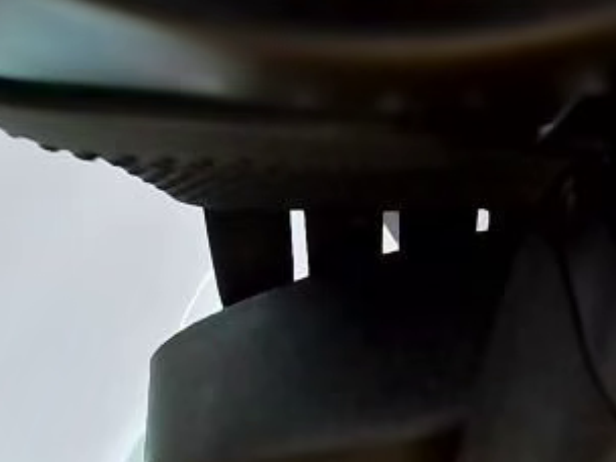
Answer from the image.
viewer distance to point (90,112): 2.6 inches.
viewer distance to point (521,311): 2.6 inches.
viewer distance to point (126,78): 2.5 inches.
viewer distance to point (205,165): 2.9 inches.
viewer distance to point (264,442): 3.4 inches.
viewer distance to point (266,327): 3.7 inches.
